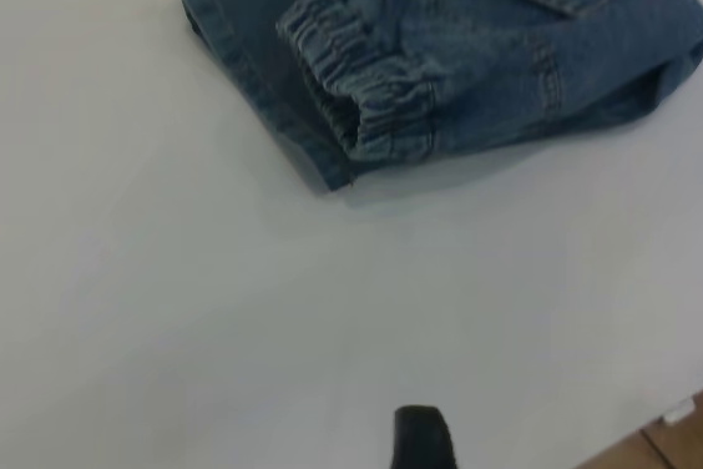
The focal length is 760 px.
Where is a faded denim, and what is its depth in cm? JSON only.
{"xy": [377, 75], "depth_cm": 41.1}
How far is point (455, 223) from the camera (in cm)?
46.6
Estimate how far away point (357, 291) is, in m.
0.45
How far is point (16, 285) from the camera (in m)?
0.44
